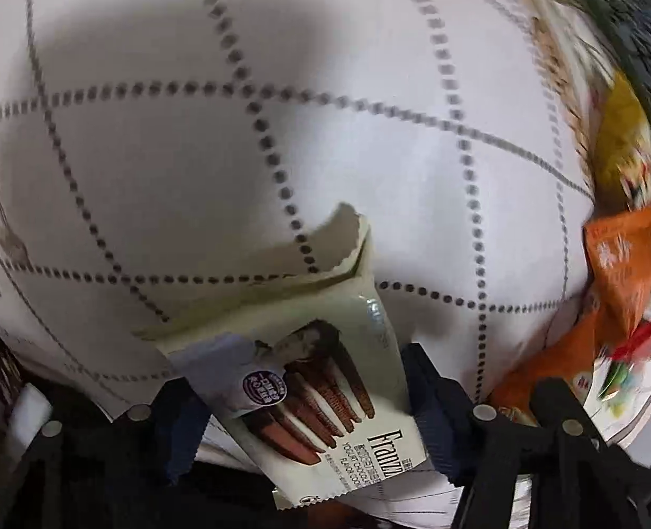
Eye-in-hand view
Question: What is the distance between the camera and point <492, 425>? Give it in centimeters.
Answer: around 6.6 centimeters

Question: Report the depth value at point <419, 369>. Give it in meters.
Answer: around 0.092 meters

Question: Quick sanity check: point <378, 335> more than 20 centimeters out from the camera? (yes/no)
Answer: no

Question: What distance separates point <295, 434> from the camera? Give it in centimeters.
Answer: around 9.0 centimeters

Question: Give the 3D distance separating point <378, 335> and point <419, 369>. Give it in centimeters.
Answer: around 2.1 centimeters

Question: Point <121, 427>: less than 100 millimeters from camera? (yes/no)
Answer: yes

